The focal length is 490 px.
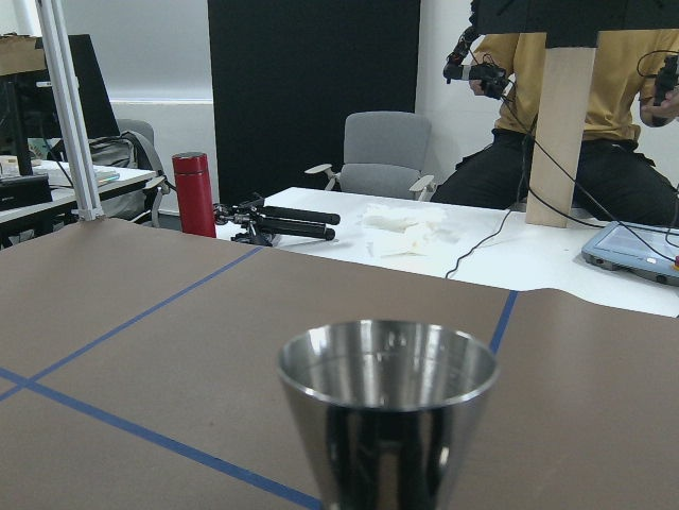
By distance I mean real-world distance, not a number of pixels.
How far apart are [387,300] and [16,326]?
0.452m

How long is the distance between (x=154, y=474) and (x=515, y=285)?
2.296 ft

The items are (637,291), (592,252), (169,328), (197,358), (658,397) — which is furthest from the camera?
(592,252)

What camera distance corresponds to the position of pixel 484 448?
0.393m

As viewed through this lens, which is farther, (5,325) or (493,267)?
(493,267)

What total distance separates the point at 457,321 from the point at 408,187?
5.701ft

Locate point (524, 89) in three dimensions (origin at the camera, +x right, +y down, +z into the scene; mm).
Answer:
(573, -522, 1532)

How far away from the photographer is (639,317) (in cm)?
57.5

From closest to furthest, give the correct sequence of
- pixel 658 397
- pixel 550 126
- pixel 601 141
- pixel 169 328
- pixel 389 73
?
pixel 658 397 < pixel 169 328 < pixel 550 126 < pixel 601 141 < pixel 389 73

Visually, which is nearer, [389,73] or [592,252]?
[592,252]

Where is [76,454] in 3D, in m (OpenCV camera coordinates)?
(-0.213, 0.159, 0.398)

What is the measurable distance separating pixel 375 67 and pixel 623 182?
1.450 m

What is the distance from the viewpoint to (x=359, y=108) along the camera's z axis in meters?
2.508

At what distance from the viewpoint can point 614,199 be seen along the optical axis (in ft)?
4.267

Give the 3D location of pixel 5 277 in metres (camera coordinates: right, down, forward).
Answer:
(-0.490, 0.029, 0.719)

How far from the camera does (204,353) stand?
0.528 meters

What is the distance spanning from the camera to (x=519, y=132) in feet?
5.093

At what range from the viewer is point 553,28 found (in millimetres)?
1034

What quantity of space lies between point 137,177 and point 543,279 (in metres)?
1.452

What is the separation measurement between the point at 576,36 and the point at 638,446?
91.2 centimetres

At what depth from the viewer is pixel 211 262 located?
0.751m

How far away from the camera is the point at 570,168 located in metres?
1.124

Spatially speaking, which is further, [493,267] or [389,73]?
[389,73]
